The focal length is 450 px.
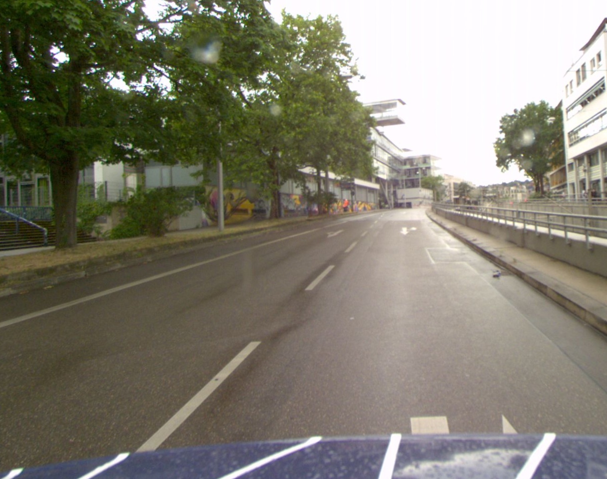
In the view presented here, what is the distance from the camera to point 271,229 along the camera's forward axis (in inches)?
1063

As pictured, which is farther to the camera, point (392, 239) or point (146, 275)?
point (392, 239)

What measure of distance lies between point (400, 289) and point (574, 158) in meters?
58.3

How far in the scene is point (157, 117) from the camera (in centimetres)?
1940

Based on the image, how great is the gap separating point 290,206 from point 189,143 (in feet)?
84.9

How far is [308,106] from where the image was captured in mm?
25675

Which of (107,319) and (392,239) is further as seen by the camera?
(392,239)

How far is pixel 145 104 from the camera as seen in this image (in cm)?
1978

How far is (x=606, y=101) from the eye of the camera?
4061 centimetres

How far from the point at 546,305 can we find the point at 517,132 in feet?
246

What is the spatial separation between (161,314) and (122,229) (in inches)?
886

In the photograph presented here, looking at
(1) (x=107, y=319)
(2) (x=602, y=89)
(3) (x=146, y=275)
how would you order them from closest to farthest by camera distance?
(1) (x=107, y=319)
(3) (x=146, y=275)
(2) (x=602, y=89)

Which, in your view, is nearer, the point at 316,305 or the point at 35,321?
the point at 316,305

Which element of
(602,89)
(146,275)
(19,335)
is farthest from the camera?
(602,89)

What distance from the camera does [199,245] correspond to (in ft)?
63.0

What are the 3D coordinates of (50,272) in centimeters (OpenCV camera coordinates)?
(-567, 71, 1223)

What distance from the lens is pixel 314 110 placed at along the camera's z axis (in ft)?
83.4

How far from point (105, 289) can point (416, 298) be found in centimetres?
696

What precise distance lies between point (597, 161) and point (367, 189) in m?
36.1

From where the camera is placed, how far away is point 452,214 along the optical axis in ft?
89.0

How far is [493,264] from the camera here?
10195 millimetres

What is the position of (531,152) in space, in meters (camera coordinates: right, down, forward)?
(39.33, -14.77, 71.06)

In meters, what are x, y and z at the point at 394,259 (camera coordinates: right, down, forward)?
(2.67, 0.57, 12.68)
